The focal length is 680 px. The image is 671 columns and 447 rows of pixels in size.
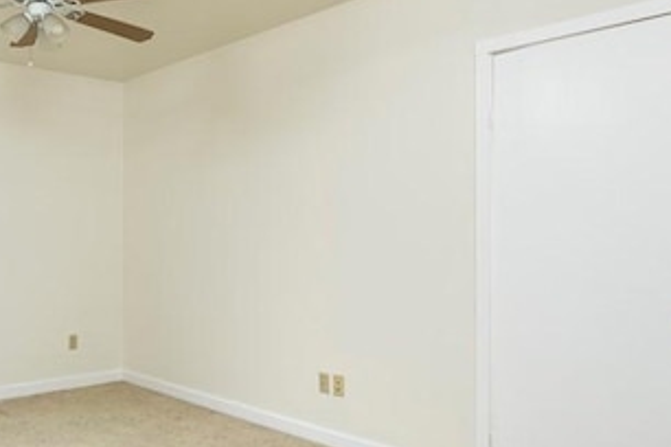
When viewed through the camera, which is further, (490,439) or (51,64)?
(51,64)

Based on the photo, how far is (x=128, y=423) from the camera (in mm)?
4130

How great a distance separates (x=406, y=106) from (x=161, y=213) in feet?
7.49

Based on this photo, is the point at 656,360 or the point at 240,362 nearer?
the point at 656,360

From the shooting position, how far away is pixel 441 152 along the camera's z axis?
3.49m

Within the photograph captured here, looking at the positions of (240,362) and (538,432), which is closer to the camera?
(538,432)

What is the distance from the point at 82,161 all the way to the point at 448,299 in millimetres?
3163

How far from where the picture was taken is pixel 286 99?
4.18m

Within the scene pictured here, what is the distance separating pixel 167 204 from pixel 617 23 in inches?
126

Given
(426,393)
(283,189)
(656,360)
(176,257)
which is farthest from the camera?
(176,257)

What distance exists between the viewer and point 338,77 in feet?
12.8

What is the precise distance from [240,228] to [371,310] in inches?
46.2

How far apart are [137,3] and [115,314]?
2712mm

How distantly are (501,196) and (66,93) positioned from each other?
3.44 metres

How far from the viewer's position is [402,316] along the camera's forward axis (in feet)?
11.8

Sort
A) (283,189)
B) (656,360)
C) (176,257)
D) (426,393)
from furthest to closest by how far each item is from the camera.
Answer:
(176,257) > (283,189) > (426,393) > (656,360)

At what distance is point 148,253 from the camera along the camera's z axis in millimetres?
5166

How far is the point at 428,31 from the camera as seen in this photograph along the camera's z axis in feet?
11.6

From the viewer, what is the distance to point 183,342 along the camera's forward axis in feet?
15.9

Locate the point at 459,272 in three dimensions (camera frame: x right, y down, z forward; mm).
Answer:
(567, 238, 3411)

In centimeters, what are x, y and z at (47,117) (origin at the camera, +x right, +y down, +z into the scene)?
(-221, -82, 490)

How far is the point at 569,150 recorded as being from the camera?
311 cm

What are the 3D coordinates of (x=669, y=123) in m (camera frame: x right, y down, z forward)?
(1.24, -0.38, 2.87)
